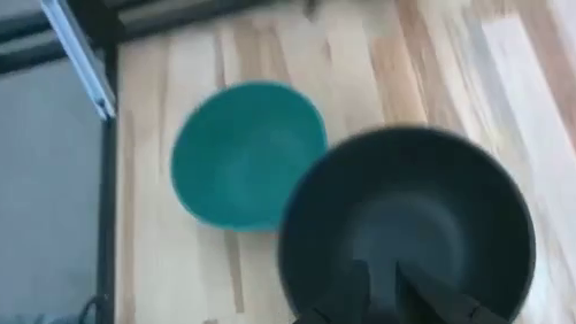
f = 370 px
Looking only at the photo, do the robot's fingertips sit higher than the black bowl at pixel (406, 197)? no
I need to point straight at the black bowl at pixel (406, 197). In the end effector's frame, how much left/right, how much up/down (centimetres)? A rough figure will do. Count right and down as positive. (3, 3)
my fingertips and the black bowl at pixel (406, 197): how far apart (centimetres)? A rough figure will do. 17
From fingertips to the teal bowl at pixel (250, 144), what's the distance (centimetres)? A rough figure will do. 32
